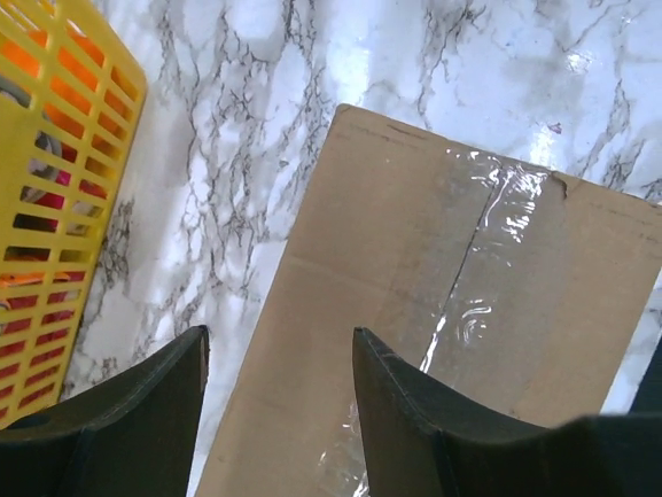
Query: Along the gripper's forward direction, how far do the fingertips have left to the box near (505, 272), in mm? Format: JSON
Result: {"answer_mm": 52}
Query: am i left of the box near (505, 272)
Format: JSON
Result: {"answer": true}
